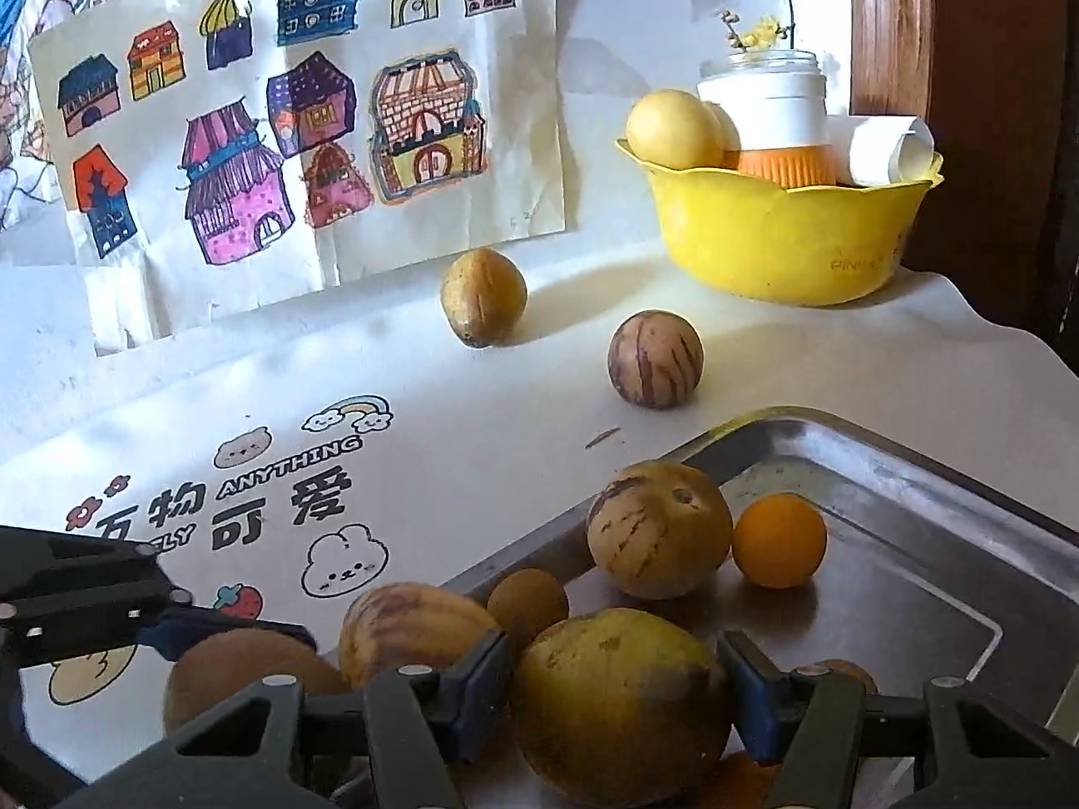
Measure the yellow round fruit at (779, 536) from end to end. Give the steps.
Actual size ≈ 3.2 cm
Edge pixels: (779, 494), (779, 589)
Size in pixels = 589 - 494 = 95 px
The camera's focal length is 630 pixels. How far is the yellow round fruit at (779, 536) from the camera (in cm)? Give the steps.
Depth = focal length × actual size / size in pixels = 630 × 3.2 / 95 = 21.2 cm
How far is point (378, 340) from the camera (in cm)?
38.8
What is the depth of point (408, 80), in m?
0.330
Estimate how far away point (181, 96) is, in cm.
26.3
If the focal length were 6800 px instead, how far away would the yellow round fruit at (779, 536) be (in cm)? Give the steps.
Depth = focal length × actual size / size in pixels = 6800 × 3.2 / 95 = 229.1 cm
